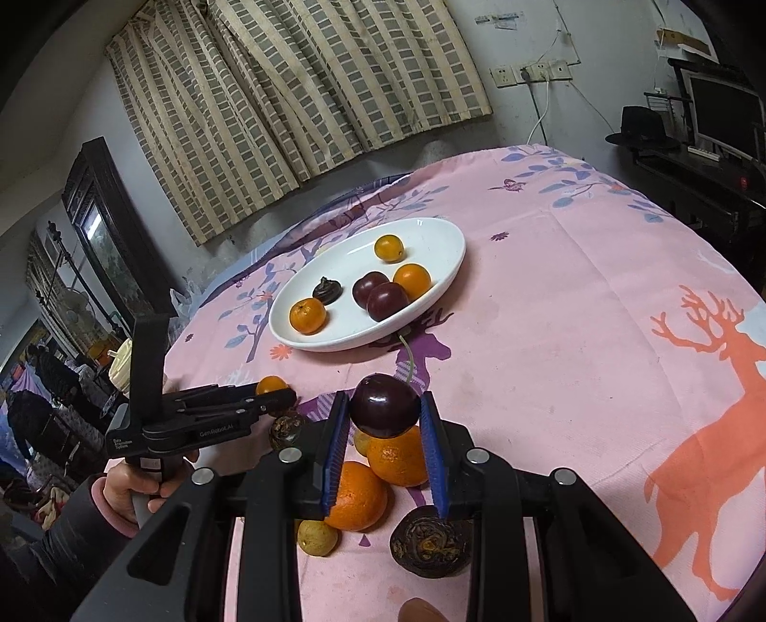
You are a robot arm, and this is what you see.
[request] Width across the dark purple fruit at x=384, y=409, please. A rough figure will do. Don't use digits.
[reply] three centimetres
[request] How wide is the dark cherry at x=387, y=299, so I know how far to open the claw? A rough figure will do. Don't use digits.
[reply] four centimetres
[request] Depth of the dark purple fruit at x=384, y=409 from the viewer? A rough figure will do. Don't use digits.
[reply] eleven centimetres
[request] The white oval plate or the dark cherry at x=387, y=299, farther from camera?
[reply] the white oval plate
